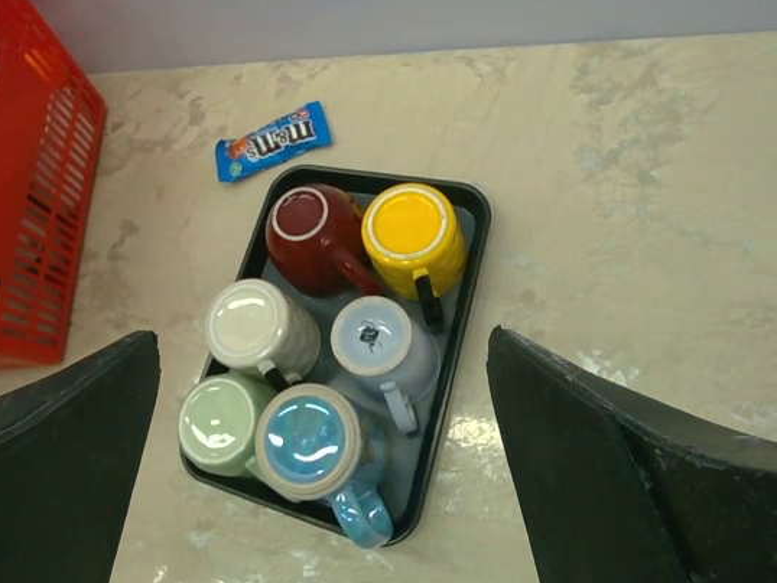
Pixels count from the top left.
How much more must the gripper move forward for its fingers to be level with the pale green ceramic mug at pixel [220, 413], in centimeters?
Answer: around 13 cm
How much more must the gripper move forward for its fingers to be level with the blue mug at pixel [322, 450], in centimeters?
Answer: around 8 cm
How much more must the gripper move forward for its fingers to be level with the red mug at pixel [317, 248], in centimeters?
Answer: around 27 cm
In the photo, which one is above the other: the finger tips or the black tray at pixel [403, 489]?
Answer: the finger tips
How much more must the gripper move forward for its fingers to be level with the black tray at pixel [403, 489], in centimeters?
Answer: around 9 cm
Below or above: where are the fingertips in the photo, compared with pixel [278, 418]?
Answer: above
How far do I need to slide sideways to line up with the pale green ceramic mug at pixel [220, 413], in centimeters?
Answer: 9 cm to the left
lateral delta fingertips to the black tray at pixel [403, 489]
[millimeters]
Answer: 69 mm to the right
